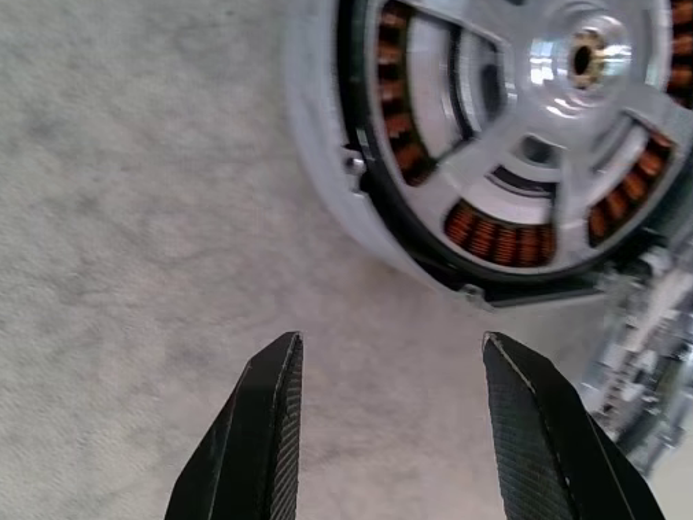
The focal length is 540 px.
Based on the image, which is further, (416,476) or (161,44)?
(416,476)

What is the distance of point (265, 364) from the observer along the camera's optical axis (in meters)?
0.086

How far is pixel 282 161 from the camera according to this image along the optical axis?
0.116 meters

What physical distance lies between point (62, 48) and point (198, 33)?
2.5 centimetres

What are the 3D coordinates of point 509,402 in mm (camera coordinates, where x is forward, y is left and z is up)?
(88, -26, -23)

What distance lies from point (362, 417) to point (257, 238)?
0.056m

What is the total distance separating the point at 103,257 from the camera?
106mm

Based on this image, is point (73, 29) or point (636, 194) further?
point (636, 194)

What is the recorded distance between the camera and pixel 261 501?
6.2 cm

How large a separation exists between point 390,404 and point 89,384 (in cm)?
7.4

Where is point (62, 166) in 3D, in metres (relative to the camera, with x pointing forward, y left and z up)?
(0.099, 0.053, 0.017)

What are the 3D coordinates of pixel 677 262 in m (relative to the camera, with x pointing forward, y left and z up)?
(0.144, -0.088, -0.001)

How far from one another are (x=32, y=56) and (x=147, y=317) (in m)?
0.053

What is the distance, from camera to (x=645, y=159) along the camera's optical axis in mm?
117

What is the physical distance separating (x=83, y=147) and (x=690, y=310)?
0.162 meters

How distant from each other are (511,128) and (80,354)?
0.318ft

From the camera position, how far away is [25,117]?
96 millimetres

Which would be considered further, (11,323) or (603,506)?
(11,323)

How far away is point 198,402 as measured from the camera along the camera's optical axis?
120 millimetres

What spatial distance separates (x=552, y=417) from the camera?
7.4cm

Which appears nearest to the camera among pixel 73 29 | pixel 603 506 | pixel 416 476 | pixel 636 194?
pixel 603 506

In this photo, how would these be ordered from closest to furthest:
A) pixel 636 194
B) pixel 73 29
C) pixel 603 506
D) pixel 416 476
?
pixel 603 506
pixel 73 29
pixel 636 194
pixel 416 476

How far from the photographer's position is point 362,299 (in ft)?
0.437
